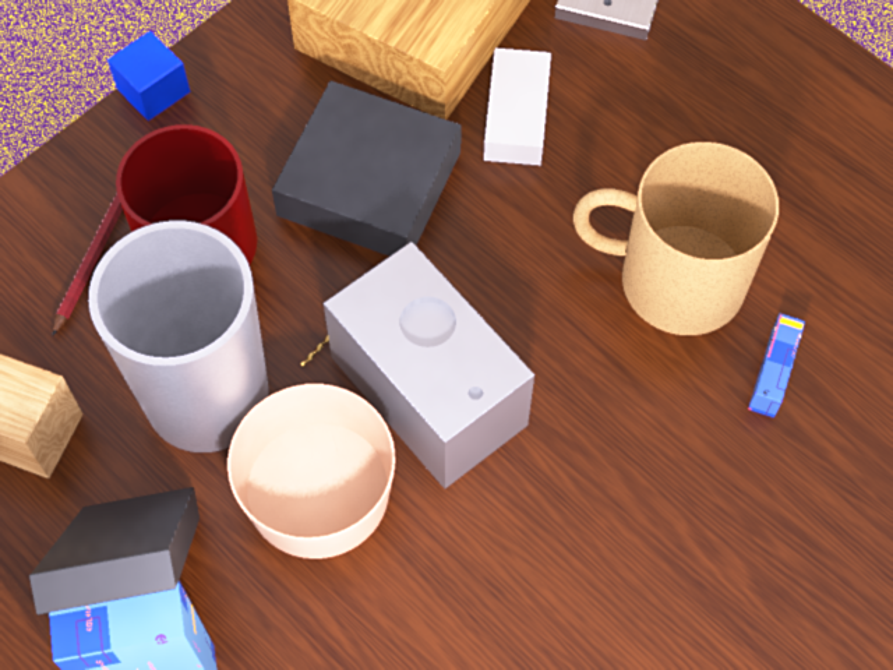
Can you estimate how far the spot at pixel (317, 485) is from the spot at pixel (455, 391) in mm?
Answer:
119
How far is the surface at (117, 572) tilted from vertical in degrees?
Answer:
59
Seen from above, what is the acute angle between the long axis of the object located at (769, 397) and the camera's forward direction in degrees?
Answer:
20
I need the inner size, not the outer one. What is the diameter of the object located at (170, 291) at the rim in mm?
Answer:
83
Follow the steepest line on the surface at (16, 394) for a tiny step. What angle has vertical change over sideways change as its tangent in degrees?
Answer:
0
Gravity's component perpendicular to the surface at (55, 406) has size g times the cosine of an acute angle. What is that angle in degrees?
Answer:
89
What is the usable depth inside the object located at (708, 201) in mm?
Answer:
99
